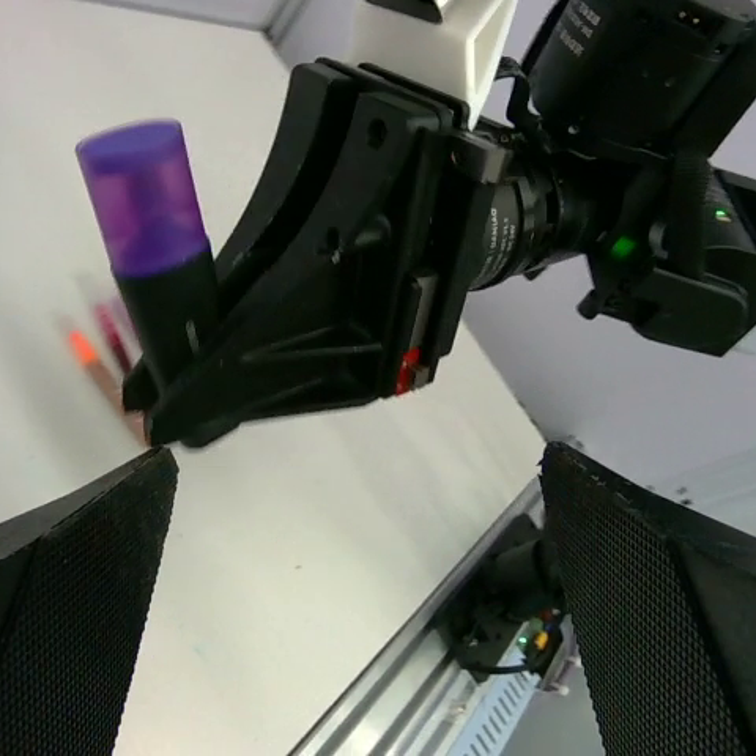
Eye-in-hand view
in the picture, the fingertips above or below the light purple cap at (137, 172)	Below.
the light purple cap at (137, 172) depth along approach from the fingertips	43 mm.
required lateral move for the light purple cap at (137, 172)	Left.
